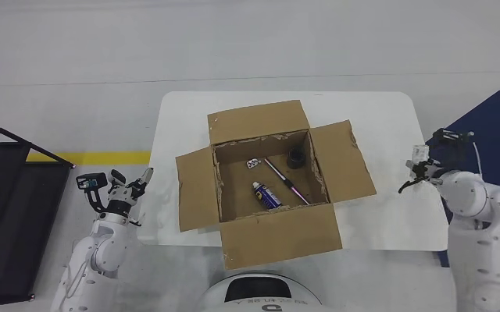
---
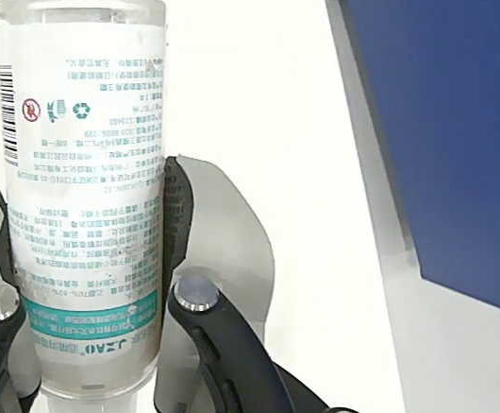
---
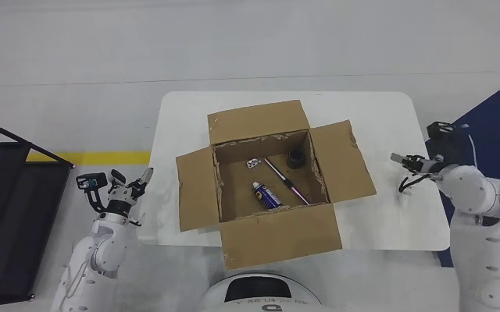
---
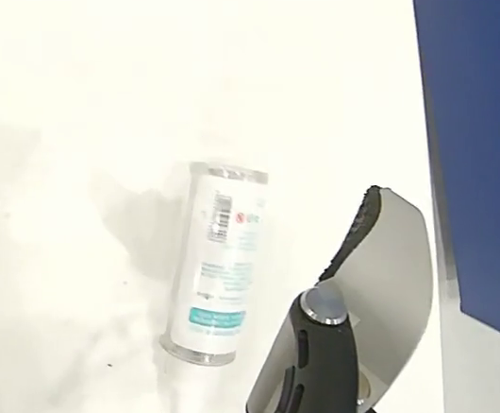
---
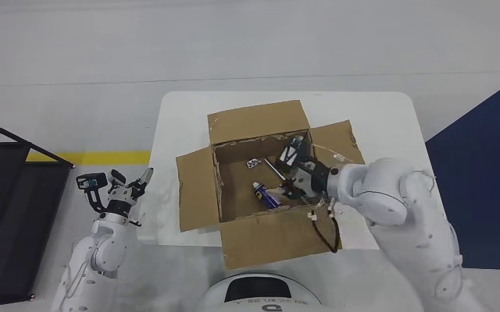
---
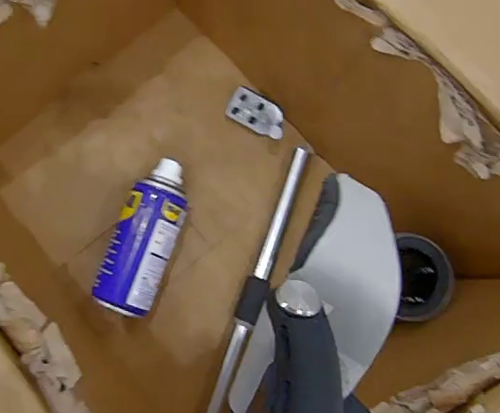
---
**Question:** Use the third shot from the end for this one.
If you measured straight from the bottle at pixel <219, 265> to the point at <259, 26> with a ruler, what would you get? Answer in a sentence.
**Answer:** From the bottle at pixel <219, 265> to the point at <259, 26> it is 0.127 metres.

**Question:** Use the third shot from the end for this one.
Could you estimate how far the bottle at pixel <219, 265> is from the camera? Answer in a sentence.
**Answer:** The distance between the lens and the bottle at pixel <219, 265> is 0.212 metres.

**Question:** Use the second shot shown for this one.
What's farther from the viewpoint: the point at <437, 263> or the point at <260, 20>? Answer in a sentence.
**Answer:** Out of the point at <437, 263> and the point at <260, 20>, the one further from the camera is the point at <437, 263>.

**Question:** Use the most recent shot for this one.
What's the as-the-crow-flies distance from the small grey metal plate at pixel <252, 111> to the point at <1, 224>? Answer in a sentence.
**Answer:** Between the small grey metal plate at pixel <252, 111> and the point at <1, 224>, the distance is 0.203 metres.

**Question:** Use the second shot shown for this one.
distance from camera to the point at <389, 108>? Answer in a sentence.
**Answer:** In camera coordinates, the point at <389, 108> has a depth of 0.849 metres.

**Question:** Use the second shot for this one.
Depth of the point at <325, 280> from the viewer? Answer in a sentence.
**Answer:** From the lens, the point at <325, 280> is about 0.266 metres away.

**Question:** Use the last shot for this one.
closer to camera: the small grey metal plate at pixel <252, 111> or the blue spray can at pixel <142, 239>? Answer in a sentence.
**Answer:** Looking at the small grey metal plate at pixel <252, 111> and the blue spray can at pixel <142, 239>, the camera sits closer to the blue spray can.

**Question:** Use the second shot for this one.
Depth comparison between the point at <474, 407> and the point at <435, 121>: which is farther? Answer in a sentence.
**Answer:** Looking at the point at <474, 407> and the point at <435, 121>, the one further back is the point at <474, 407>.

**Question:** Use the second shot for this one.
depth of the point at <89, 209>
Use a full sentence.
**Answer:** The distance between the camera and the point at <89, 209> comes out to 0.092 metres.

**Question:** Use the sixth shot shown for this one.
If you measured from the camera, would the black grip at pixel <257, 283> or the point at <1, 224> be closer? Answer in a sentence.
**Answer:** Measured from the camera, the closer of the black grip at pixel <257, 283> and the point at <1, 224> is the point at <1, 224>.

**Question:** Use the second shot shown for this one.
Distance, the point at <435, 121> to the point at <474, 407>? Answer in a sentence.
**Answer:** The estimated distance from the point at <474, 407> to the point at <435, 121> is 0.637 metres.

